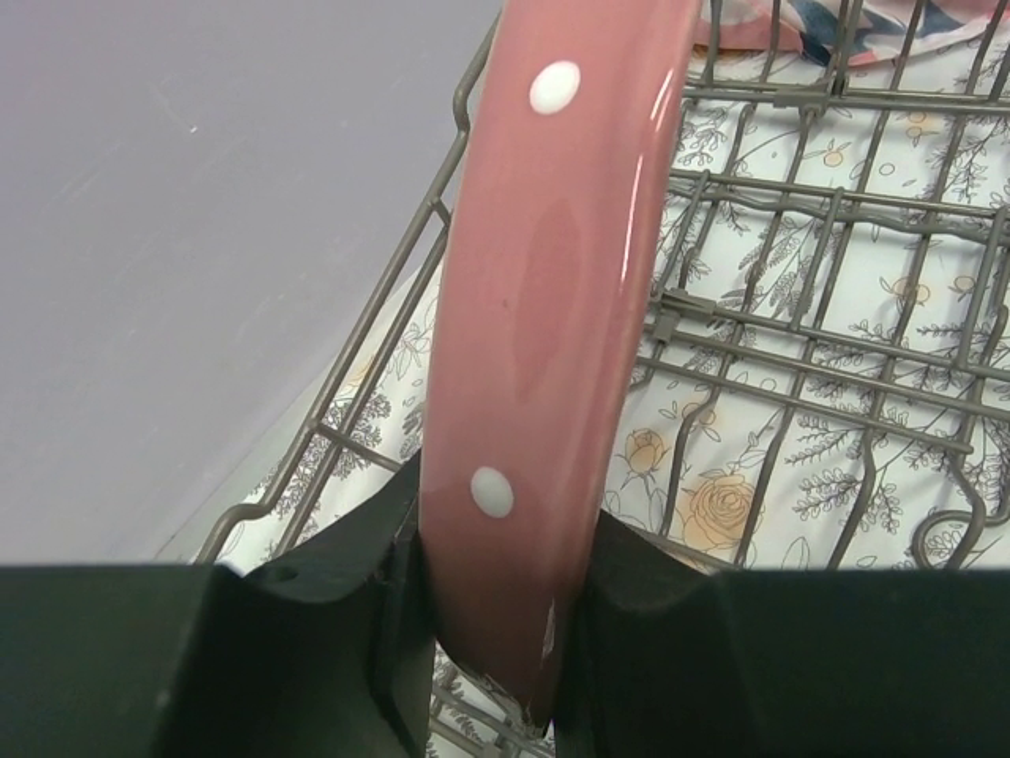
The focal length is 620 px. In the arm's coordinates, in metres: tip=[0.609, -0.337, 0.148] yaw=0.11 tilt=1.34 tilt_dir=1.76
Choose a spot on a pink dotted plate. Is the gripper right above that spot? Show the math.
Pink dotted plate: pixel (559, 209)
Spot straight below the gripper: (578, 552)
Offset right in the image ≈ 0.034 m (as if seen from straight overhead; perspective puts the point's pixel left of the landing spot)
Offset up in the image ≈ 0.001 m
Image right, in the arm's axes = (cos(yaw), sin(yaw)) = (cos(0.11), sin(0.11)) = (0.994, 0.110)
Image up, in the arm's axes = (-sin(yaw), cos(yaw)) = (-0.110, 0.994)
Move = offset right * image right + offset up * image up = 0.034 * (0.994, 0.110) + 0.001 * (-0.110, 0.994) = (0.034, 0.005) m
New position = tip + move = (0.609, -0.337) + (0.034, 0.005) = (0.643, -0.332) m
Length of the move = sqrt(0.034^2 + 0.005^2) = 0.034 m
Lined up (within 0.02 m)? 0.034 >= 0.02, so no
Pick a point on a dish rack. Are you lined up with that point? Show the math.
Dish rack: pixel (843, 378)
Spot straight below the gripper: (578, 552)
Offset right in the image ≈ 0.110 m
Offset up in the image ≈ 0.060 m
Image right, in the arm's axes = (cos(yaw), sin(yaw)) = (cos(0.11), sin(0.11)) = (0.994, 0.110)
Image up, in the arm's axes = (-sin(yaw), cos(yaw)) = (-0.110, 0.994)
Move = offset right * image right + offset up * image up = 0.110 * (0.994, 0.110) + 0.060 * (-0.110, 0.994) = (0.103, 0.072) m
New position = tip + move = (0.609, -0.337) + (0.103, 0.072) = (0.712, -0.265) m
Length of the move = sqrt(0.103^2 + 0.072^2) = 0.126 m
Lined up (within 0.02 m)? 0.126 >= 0.02, so no
